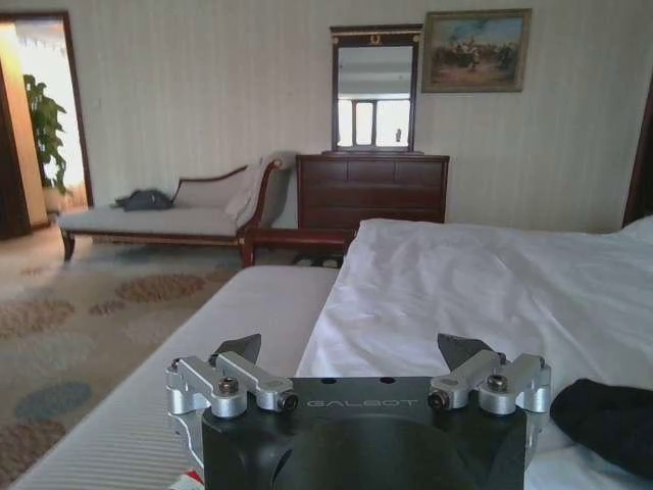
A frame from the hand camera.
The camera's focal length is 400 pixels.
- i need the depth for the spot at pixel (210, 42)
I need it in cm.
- 338.9 cm
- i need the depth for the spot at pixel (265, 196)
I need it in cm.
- 293.5 cm
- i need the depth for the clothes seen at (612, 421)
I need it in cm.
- 43.5 cm
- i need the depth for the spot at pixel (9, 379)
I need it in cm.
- 163.5 cm
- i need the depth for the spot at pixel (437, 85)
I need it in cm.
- 325.5 cm
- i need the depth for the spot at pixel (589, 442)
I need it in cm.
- 40.3 cm
